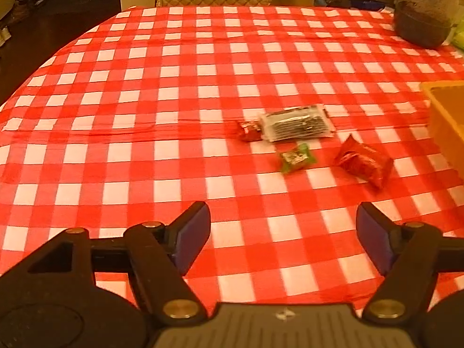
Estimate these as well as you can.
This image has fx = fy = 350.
Could a parallel gripper set to 2.2 inches close around the small red candy near (363,161)?
Answer:
yes
Can you tell how far the small red candy near (363,161) is from the camera? Report lengths in inches.
Answer:
The depth is 14 inches.
